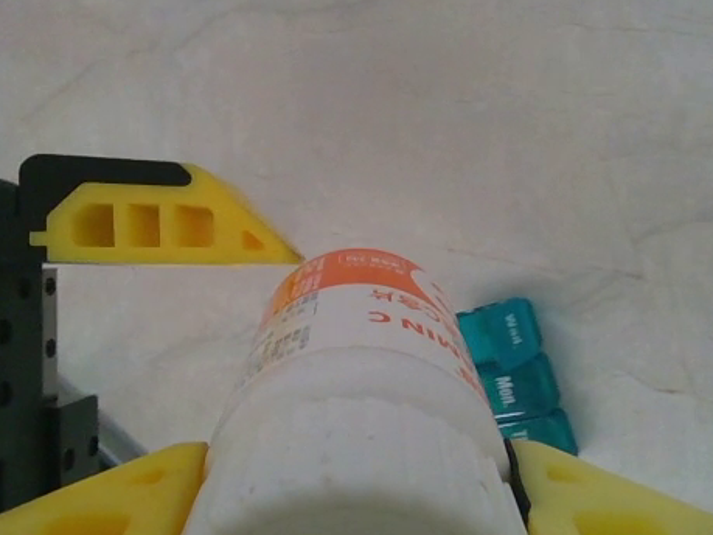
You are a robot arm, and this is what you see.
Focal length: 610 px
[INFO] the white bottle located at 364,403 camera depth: 7 centimetres
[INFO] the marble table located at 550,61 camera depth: 30 centimetres
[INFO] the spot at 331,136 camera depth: 37 centimetres
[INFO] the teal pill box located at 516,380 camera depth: 30 centimetres
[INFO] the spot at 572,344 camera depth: 31 centimetres
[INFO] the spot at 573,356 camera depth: 31 centimetres
